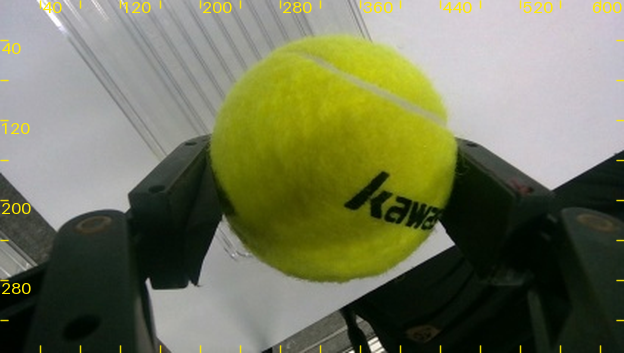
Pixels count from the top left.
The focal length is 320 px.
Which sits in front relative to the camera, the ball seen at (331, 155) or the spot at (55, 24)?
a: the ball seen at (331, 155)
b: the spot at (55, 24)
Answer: a
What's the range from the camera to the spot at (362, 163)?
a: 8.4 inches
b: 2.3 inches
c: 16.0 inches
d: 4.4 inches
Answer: b
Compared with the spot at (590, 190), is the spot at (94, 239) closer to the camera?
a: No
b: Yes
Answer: b
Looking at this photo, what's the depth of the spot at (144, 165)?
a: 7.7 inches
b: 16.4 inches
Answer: a
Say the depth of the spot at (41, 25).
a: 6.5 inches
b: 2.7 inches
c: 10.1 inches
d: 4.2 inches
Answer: a
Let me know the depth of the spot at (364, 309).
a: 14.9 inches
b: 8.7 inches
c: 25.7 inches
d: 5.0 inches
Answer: a
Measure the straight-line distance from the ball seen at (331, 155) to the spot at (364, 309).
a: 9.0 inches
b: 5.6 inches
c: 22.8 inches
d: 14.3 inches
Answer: d
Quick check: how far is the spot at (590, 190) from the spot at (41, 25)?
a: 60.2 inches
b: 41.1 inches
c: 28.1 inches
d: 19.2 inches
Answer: d
